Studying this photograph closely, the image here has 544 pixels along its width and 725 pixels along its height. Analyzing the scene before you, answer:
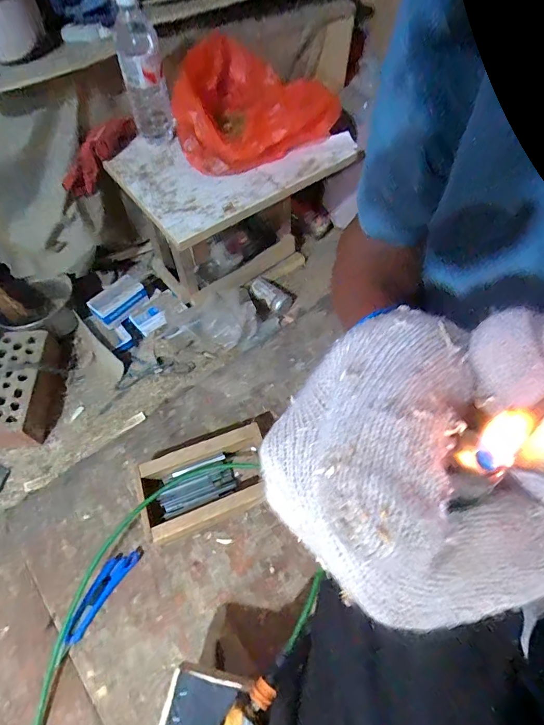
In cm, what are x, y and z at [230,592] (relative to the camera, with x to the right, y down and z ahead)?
(-6.9, 38.4, 67.8)

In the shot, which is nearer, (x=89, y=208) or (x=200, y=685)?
(x=200, y=685)

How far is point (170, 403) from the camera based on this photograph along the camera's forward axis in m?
0.858

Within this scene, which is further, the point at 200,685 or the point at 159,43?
the point at 159,43

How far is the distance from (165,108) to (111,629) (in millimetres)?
878

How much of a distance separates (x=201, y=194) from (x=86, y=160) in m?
0.203

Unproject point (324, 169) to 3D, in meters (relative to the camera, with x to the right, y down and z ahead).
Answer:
(0.096, -0.352, 0.743)

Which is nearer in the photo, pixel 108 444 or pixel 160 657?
pixel 160 657

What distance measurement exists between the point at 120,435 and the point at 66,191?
0.461 meters

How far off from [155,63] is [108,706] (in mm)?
1004

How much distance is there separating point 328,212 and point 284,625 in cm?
92.3

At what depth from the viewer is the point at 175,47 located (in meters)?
0.728

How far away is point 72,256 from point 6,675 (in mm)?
755

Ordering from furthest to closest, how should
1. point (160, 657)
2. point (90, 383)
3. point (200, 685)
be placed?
1. point (90, 383)
2. point (160, 657)
3. point (200, 685)

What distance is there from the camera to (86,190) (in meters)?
0.753

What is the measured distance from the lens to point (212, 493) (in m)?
0.738

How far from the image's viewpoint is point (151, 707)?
0.598m

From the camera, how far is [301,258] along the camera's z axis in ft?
3.514

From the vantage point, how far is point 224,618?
2.157ft

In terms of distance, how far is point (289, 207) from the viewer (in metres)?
0.951

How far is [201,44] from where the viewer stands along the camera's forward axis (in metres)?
0.725

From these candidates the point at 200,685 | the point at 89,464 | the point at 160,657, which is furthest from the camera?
the point at 89,464

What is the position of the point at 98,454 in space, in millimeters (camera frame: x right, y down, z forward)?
(-338, 180, 793)
